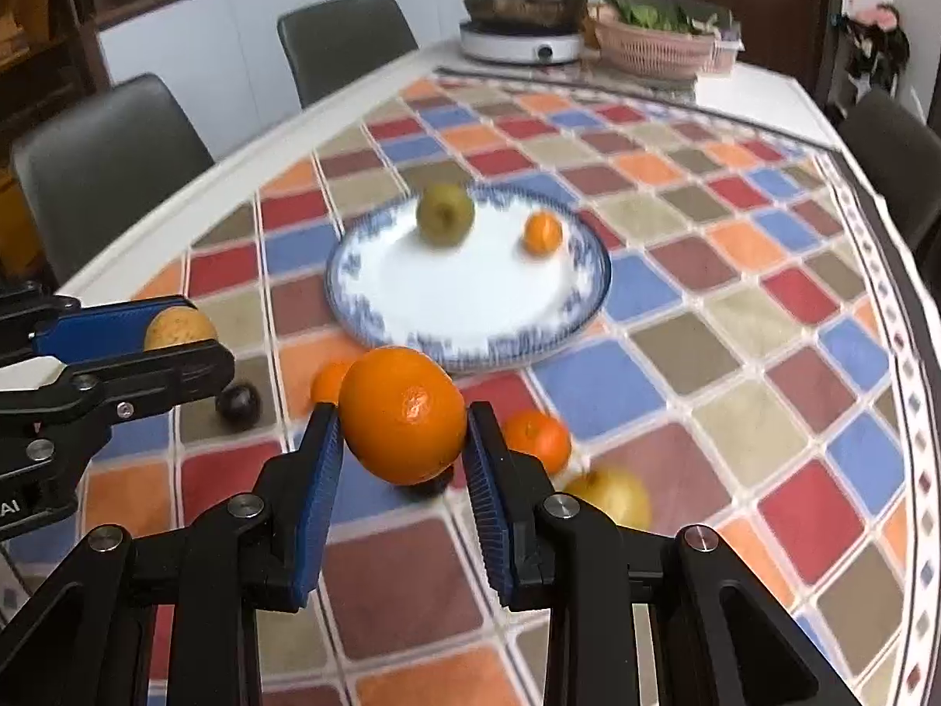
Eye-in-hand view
Before the grasp: does the large orange fit within a 1.5 centimeters grip aperture?
no
The large orange is how far from the camera? Roughly is fine.
10 centimeters
Out of the plate and the dark round fruit, which is closer in?
the dark round fruit
How far is it from the dark round fruit located at x=240, y=401 over to the large orange located at x=403, y=415? Roughly is fine.
20 centimeters
